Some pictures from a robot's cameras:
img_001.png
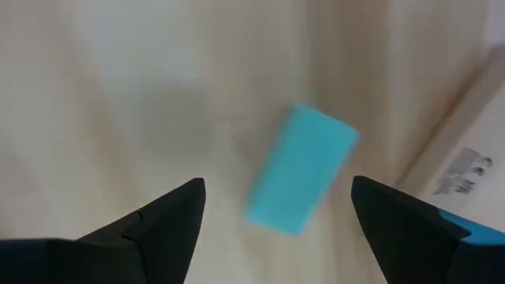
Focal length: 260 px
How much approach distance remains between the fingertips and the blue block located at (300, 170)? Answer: 0.6 inches
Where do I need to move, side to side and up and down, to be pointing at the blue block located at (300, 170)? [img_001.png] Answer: right 0.5 inches and up 0.0 inches
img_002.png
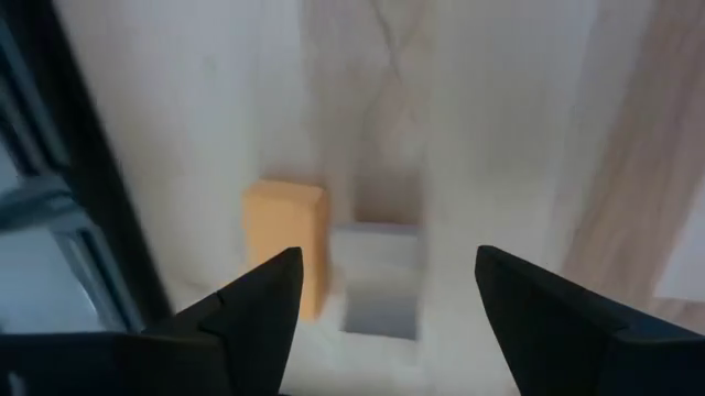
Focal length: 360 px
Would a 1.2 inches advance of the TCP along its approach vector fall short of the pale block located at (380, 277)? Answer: yes
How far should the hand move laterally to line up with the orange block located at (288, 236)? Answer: left 1.4 inches
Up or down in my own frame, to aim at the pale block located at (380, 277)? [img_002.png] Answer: down
